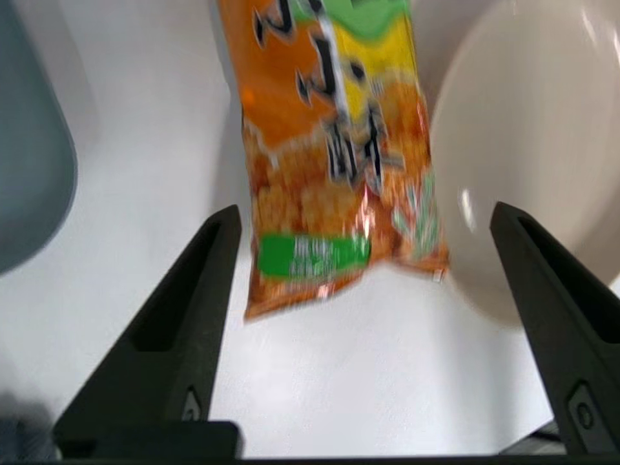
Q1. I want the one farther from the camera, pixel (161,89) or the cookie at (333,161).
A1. pixel (161,89)

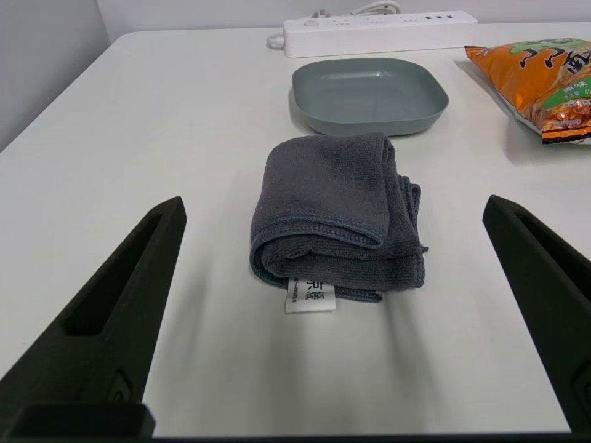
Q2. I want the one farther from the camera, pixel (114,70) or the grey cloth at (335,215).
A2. pixel (114,70)

